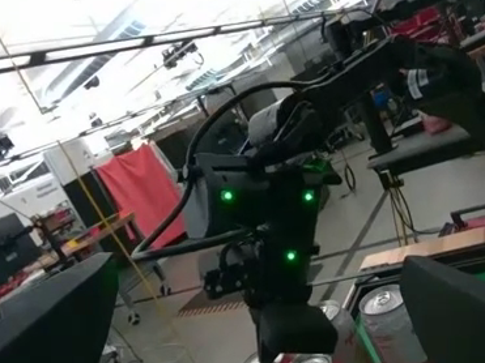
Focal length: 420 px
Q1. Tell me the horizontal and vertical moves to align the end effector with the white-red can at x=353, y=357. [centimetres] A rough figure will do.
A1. In the wrist camera view, aligning the jaws with the white-red can at x=353, y=357 takes a move of 14 cm right and 27 cm down.

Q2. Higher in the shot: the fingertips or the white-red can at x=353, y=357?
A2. The fingertips are higher in the shot.

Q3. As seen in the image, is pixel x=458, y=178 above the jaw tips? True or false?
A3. True.

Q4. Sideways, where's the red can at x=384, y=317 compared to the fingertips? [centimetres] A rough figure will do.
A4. I need to move sideways to line up with the red can at x=384, y=317, and the move is 16 cm right.

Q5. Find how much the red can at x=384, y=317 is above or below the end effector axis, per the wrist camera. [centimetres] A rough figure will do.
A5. On the wrist cam picture, the red can at x=384, y=317 is away from where the fingers aim, vertically, by 21 cm down.

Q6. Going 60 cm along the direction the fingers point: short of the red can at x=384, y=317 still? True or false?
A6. False.

